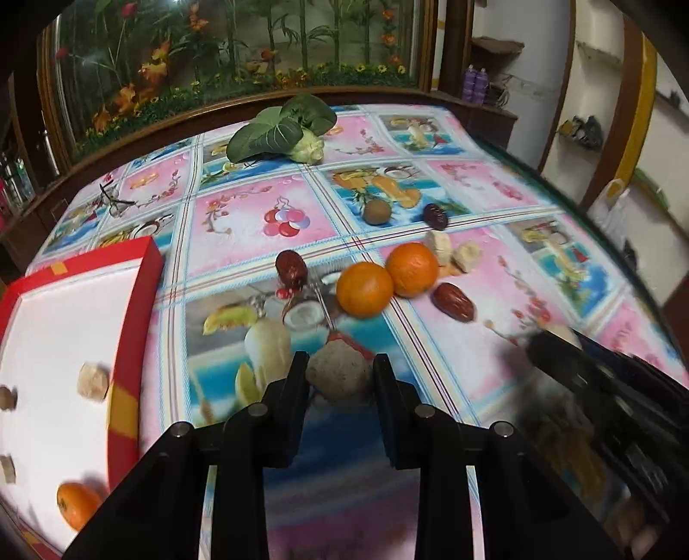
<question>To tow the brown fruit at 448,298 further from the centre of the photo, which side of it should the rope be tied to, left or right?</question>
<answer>Right</answer>
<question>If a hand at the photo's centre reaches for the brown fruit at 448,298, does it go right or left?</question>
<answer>Right</answer>
